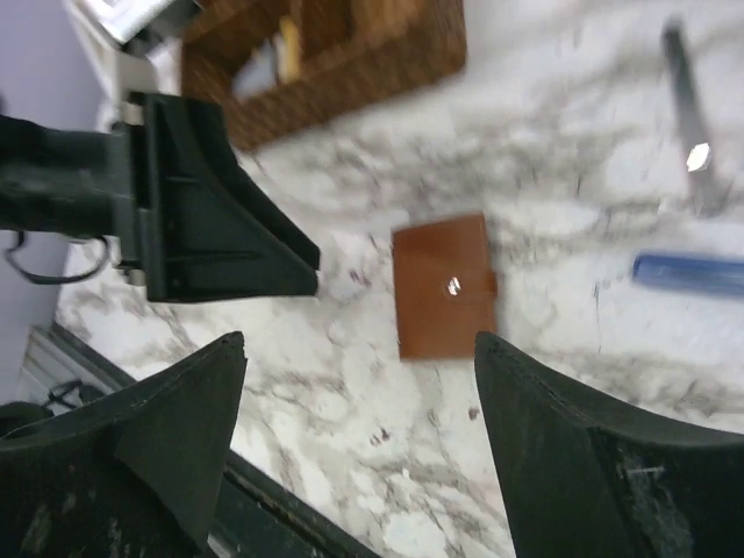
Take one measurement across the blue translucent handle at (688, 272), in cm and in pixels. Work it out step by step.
Actual size ≈ 2.1 cm
Opposite edges: (687, 290), (690, 255)
Size in pixels = √((690 − 687)² + (290 − 255)²) = 35 px
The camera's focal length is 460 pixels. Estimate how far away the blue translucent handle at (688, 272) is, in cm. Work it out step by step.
Depth = focal length × actual size / size in pixels = 460 × 2.1 / 35 = 27.6 cm
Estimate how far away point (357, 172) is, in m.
0.407
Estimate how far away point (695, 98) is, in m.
0.274
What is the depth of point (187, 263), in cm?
23.7
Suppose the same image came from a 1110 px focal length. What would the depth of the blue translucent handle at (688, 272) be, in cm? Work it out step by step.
Depth = focal length × actual size / size in pixels = 1110 × 2.1 / 35 = 66.6 cm
